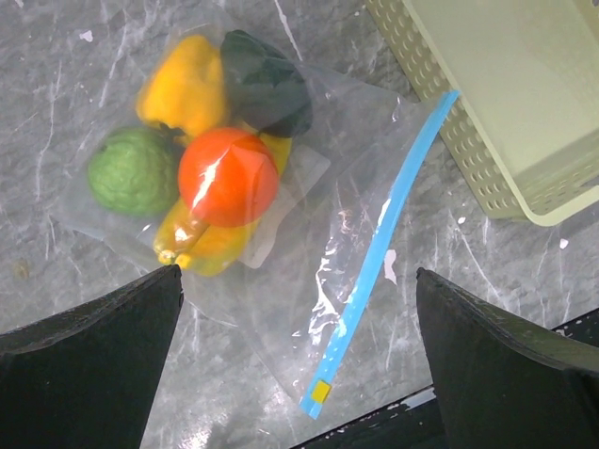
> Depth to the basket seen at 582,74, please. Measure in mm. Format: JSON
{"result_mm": 408}
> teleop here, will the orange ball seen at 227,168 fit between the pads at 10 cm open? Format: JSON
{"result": true}
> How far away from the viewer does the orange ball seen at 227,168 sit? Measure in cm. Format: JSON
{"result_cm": 28.7}
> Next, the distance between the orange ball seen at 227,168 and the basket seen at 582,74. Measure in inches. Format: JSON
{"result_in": 14.7}
